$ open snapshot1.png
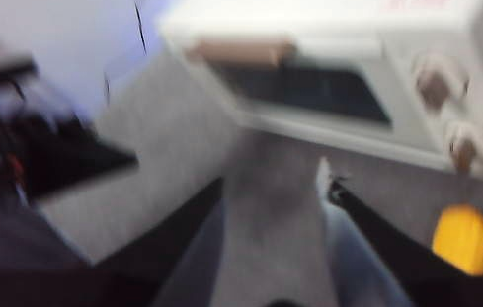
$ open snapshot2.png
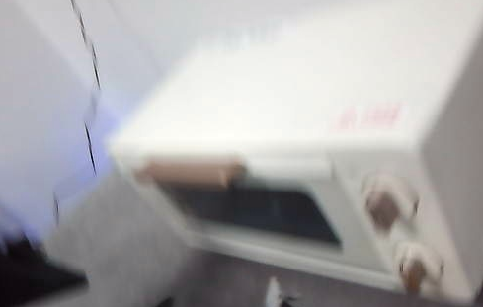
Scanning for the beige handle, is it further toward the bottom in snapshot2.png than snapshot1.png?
yes

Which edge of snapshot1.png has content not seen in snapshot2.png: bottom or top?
bottom

